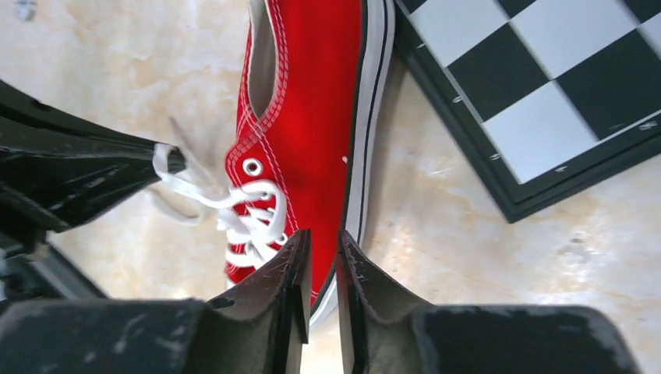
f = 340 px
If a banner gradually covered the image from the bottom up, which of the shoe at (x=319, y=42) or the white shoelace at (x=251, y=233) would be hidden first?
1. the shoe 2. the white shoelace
2. the white shoelace
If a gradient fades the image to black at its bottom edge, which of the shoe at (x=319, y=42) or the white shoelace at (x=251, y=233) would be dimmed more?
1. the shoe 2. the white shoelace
2. the white shoelace
